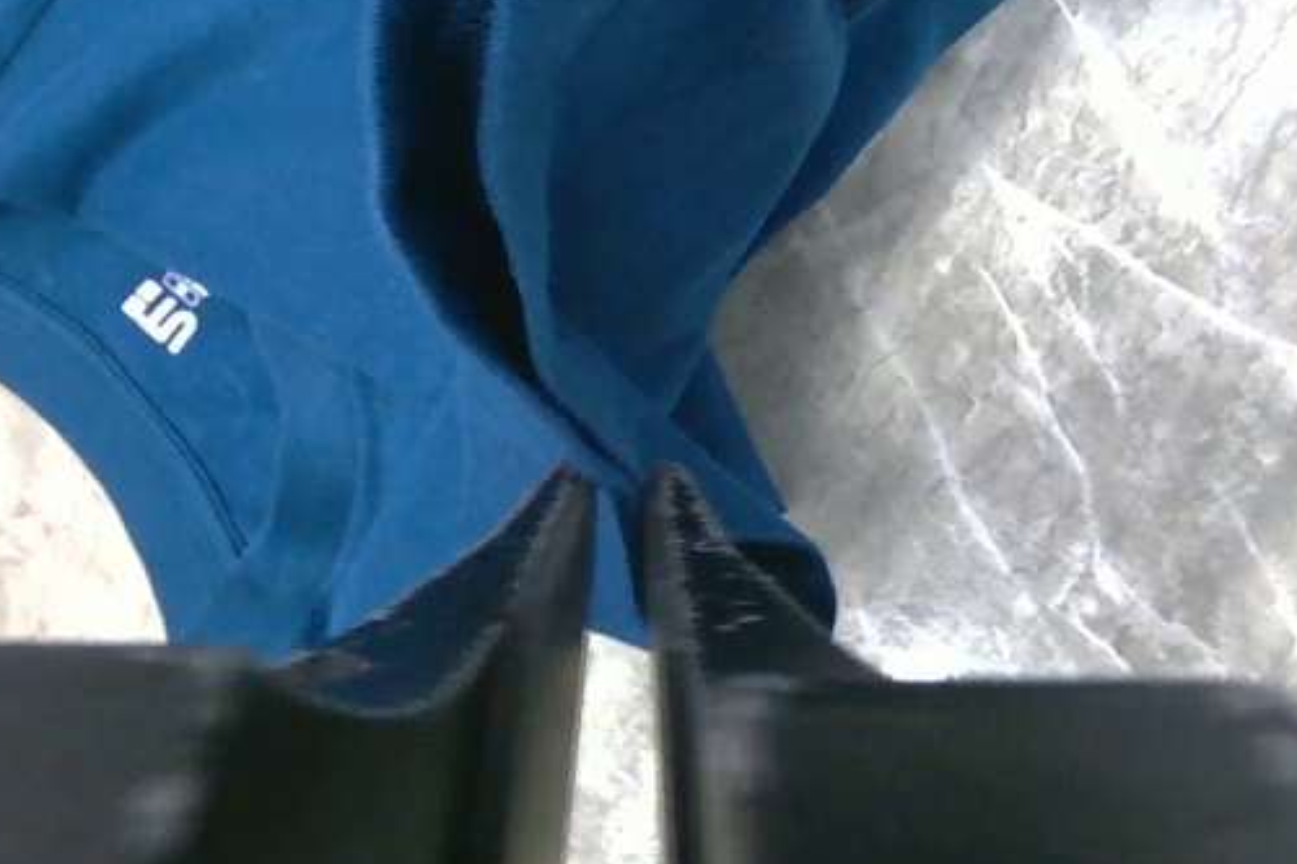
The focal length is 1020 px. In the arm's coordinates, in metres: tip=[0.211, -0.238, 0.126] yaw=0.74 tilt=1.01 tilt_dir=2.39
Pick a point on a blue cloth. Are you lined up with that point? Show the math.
Blue cloth: at (343, 149)
Going straight down, the gripper lands at: (694, 486)
Error right in the image ~ -0.095 m
Error up in the image ~ 0.089 m
Image right, in the arm's axes = (cos(yaw), sin(yaw)) = (cos(0.74), sin(0.74)) = (0.738, 0.674)
Image up, in the arm's axes = (-sin(yaw), cos(yaw)) = (-0.674, 0.738)
Move = error right * image right + error up * image up = -0.095 * (0.738, 0.674) + 0.089 * (-0.674, 0.738) = (-0.130, 0.002) m
Target = tip + move = (0.211, -0.238) + (-0.130, 0.002) = (0.081, -0.236) m
Distance to move = sqrt((-0.130)**2 + 0.002**2) = 0.130 m
Lined up (within 0.02 m)? 0.130 >= 0.02, so no
